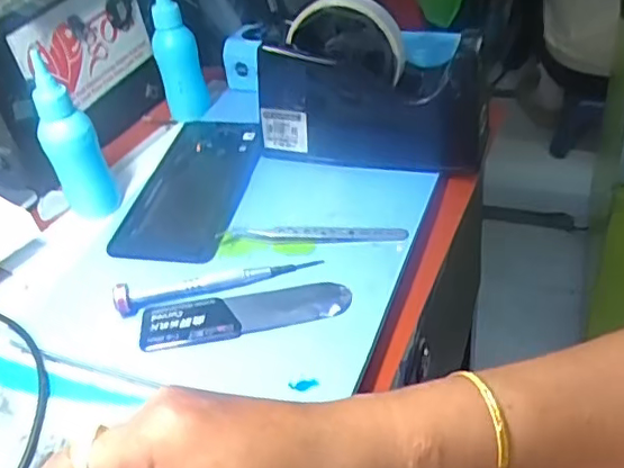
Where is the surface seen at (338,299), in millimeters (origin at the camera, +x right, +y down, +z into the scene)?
(15, 38, 371)

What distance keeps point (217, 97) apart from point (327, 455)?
412 mm

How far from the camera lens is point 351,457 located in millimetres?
238

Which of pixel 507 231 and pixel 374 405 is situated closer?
pixel 374 405

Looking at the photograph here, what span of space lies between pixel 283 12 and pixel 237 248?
1.762 feet

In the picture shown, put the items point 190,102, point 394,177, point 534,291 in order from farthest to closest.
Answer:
point 534,291 → point 190,102 → point 394,177

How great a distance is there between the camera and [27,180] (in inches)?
19.05

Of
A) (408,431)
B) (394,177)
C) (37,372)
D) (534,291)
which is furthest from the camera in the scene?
(534,291)

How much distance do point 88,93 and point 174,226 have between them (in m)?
0.16

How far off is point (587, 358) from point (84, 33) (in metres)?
0.42

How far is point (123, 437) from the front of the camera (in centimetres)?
22.8

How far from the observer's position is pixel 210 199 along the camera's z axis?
457mm

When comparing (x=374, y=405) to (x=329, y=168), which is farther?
(x=329, y=168)

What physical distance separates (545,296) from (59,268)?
3.995 ft

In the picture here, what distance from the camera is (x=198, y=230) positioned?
42.7cm

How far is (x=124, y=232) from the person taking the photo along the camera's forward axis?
0.44 metres

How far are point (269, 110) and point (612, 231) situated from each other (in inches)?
29.69

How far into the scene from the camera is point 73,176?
0.44 m

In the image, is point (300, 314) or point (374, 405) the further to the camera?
point (300, 314)

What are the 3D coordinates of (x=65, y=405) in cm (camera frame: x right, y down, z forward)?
(-12.8, 8.9, 33.7)

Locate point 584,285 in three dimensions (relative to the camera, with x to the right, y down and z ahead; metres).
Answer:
(0.587, 0.110, 1.399)

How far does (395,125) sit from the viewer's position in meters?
0.48

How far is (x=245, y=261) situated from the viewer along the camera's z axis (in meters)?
0.41
